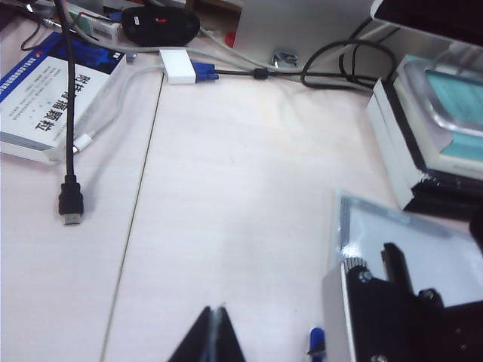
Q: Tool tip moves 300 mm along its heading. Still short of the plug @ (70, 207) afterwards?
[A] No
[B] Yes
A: A
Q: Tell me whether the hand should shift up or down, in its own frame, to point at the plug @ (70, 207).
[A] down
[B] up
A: A
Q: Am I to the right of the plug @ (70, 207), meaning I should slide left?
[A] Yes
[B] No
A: A
